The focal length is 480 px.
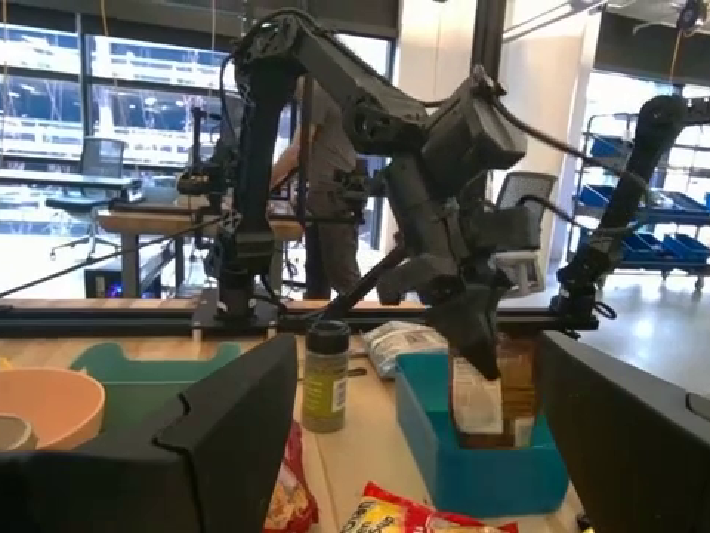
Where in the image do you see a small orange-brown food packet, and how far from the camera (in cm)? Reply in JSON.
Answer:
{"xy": [477, 399], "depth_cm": 39.9}

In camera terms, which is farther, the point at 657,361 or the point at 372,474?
the point at 657,361

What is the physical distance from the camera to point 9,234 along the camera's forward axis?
380.6 centimetres

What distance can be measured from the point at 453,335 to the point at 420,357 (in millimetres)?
127

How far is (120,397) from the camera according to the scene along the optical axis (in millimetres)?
440

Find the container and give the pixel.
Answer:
(440, 434)

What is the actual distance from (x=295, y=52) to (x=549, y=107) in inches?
156.90

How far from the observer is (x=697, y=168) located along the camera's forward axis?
464.3 centimetres

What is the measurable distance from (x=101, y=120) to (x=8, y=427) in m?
4.212

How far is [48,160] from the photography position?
381.5 centimetres

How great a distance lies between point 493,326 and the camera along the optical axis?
0.405 m

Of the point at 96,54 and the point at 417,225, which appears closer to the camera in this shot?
the point at 417,225

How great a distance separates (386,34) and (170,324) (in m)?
4.279

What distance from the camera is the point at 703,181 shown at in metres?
4.666

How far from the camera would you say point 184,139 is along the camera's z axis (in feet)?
13.067

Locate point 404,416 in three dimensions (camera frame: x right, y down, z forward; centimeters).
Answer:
(5.0, 14.9, 47.1)

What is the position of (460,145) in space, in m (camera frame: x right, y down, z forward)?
(0.086, -0.097, 0.383)

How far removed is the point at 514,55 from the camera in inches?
154.51

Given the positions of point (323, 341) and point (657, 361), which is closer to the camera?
point (323, 341)
